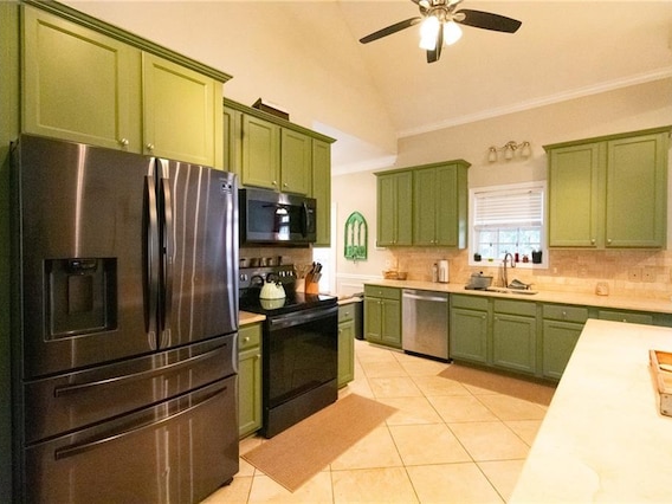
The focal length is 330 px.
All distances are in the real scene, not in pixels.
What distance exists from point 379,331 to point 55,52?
4.20 meters

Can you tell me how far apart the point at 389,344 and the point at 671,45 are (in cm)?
434

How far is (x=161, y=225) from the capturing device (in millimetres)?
1680

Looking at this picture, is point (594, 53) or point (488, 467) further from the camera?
point (594, 53)

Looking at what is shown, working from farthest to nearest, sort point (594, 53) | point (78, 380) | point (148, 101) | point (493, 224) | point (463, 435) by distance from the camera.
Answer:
point (493, 224)
point (594, 53)
point (463, 435)
point (148, 101)
point (78, 380)

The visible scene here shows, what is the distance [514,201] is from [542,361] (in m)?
1.98

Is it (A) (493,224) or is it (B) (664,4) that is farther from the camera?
(A) (493,224)

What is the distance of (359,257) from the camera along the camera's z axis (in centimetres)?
605

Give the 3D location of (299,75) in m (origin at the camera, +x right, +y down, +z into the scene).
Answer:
(-0.40, -1.97, 3.74)

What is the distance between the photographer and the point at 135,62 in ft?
6.04

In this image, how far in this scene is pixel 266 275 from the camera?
10.2ft

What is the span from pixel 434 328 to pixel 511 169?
2.26 meters

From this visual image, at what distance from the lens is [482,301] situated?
12.6ft

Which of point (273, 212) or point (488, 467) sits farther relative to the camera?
point (273, 212)

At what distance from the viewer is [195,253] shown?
183 centimetres

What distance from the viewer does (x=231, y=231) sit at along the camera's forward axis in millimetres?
2033

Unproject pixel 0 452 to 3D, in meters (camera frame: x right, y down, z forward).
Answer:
(-1.47, 0.88, 1.49)

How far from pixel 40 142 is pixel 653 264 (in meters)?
4.90

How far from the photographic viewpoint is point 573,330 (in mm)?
3262

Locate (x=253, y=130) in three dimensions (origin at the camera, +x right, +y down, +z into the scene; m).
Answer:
(-0.68, -1.01, 2.80)

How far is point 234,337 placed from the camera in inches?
80.7

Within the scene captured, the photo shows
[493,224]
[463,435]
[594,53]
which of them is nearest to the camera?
[463,435]

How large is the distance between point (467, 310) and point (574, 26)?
310 centimetres
